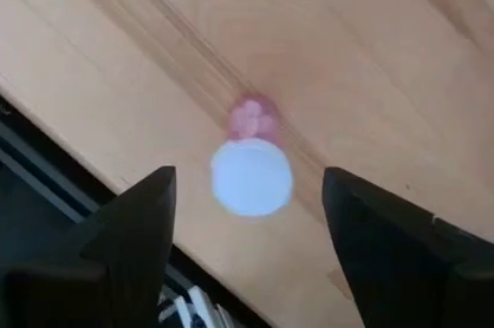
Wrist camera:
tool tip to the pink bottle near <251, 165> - 0.013 metres
